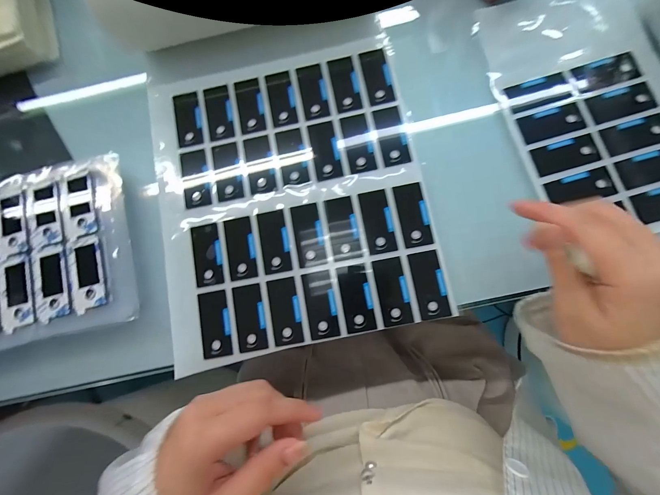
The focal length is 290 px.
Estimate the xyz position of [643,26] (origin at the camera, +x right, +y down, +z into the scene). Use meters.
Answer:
(0.293, -0.207, 0.267)

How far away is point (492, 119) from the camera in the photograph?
0.267 m

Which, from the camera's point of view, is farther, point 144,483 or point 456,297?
point 456,297

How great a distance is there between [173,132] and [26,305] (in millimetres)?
200

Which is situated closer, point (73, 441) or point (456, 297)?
point (456, 297)

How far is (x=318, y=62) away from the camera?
292 millimetres

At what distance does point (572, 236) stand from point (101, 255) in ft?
1.164

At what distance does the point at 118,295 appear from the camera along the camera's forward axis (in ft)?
0.819

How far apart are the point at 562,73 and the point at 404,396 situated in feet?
1.196

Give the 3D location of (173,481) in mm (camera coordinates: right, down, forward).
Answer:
(-93, 139, 169)

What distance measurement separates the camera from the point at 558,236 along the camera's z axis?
0.579ft

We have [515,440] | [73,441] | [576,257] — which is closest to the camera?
[576,257]

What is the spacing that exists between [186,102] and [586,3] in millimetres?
414

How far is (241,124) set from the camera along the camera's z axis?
288 millimetres

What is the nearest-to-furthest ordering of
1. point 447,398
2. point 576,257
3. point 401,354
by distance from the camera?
point 576,257
point 447,398
point 401,354

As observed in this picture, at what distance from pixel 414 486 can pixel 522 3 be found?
46.2 centimetres

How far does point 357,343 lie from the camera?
0.384 metres

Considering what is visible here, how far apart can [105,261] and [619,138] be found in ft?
1.768

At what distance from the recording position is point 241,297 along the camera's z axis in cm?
26.4

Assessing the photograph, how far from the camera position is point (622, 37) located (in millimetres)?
279

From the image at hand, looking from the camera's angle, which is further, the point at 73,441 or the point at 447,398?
the point at 73,441

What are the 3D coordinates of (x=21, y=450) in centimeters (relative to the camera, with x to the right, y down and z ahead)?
(-57.7, 37.9, 53.3)

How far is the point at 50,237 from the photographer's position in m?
0.252
